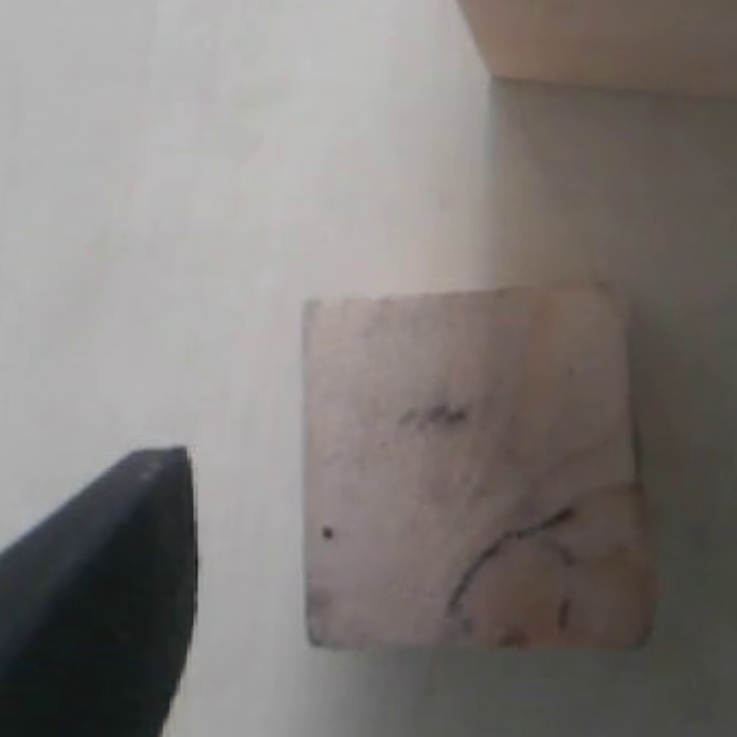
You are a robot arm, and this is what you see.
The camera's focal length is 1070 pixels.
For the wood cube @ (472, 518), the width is 3.8 cm.
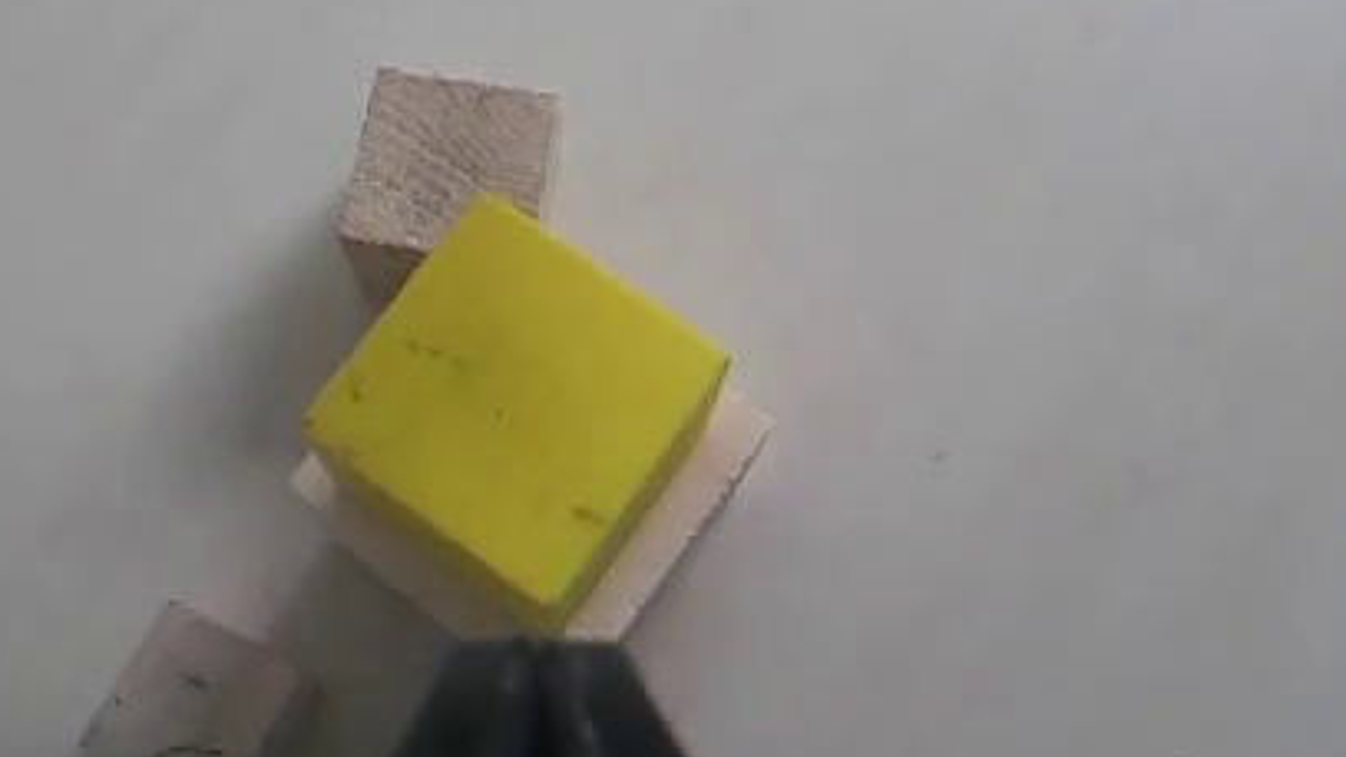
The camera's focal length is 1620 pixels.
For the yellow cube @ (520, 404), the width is 6.1 cm.
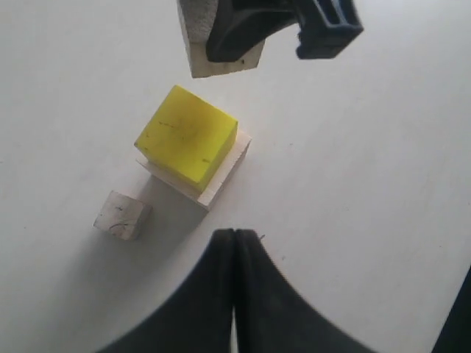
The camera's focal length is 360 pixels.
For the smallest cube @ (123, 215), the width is 4.4 cm.
